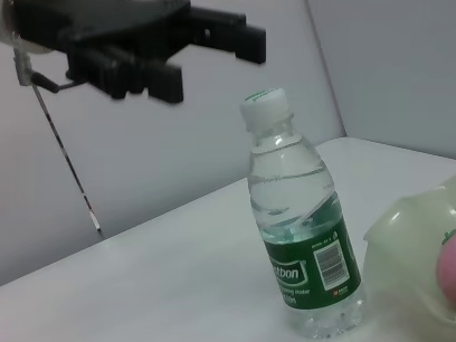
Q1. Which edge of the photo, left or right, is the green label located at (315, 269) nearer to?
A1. right

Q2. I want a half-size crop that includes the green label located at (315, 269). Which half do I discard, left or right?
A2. left

